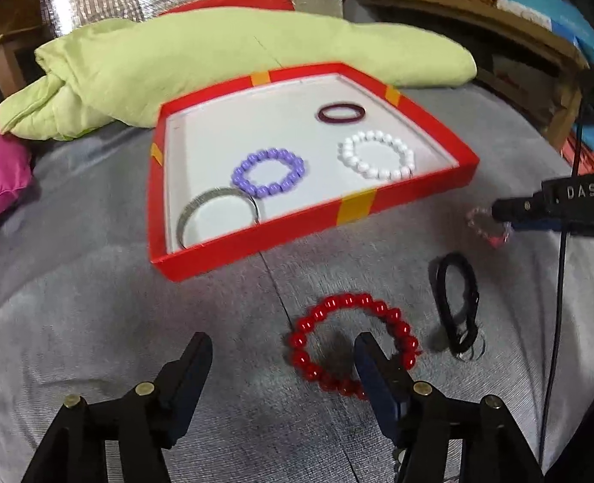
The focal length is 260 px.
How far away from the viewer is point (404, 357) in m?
0.120

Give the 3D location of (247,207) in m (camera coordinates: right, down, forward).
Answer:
(-0.037, -0.026, 0.194)

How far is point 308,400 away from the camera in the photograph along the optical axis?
11.3 centimetres

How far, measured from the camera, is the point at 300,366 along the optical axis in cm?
12.1

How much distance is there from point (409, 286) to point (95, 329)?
213mm

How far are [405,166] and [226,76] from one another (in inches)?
10.39

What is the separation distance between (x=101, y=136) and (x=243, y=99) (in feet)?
0.765

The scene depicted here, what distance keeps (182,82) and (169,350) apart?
327 mm

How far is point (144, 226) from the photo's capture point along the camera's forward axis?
19.5 cm

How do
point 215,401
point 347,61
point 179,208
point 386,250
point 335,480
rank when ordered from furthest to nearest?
point 347,61 > point 179,208 > point 386,250 > point 215,401 > point 335,480

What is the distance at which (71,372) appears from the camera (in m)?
0.115

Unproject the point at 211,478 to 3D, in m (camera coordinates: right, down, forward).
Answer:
(-0.041, 0.117, 0.086)

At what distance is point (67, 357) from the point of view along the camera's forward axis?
122mm

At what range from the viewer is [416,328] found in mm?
132

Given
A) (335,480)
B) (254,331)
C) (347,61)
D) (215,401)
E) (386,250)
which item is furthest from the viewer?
(347,61)

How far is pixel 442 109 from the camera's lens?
1.067 ft

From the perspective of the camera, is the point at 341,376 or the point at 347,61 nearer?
the point at 341,376

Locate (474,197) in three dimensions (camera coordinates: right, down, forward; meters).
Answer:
(0.160, -0.044, 0.195)

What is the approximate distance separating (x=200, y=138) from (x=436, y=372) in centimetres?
30.0

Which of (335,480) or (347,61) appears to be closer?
(335,480)

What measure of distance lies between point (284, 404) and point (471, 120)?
1.423 feet

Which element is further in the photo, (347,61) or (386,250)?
(347,61)

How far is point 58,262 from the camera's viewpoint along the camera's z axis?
17.5 cm
